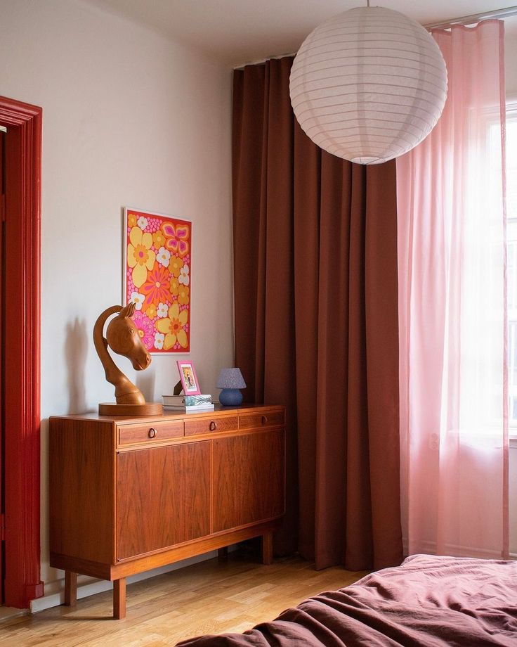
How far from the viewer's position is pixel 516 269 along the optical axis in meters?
3.87

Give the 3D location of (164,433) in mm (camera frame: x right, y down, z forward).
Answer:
(-427, 497, 3357)

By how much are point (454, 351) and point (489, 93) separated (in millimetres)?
1303

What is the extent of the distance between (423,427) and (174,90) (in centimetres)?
226

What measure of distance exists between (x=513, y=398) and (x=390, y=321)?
751mm

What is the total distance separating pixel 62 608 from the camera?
130 inches

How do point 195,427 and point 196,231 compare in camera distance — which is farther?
point 196,231

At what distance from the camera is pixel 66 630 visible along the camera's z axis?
3041 millimetres

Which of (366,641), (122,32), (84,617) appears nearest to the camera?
(366,641)

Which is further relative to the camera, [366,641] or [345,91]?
[345,91]

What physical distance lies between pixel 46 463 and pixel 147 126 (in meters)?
1.79

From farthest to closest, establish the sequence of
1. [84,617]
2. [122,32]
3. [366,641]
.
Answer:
[122,32], [84,617], [366,641]

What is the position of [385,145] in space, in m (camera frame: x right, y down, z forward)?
(0.36, -0.50, 2.10)

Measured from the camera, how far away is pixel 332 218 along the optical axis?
4066 mm

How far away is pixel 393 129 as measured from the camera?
6.70ft

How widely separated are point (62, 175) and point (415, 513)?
2.43m

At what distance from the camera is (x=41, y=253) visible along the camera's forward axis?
3.32 metres

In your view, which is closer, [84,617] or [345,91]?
[345,91]

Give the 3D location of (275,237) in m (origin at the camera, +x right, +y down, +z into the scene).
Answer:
(0.10, -0.49, 4.24)

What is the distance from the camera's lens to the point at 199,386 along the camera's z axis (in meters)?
4.21

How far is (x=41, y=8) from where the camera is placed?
11.0 feet

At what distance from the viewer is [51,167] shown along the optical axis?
3.39 metres

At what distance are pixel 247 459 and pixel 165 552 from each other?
690mm
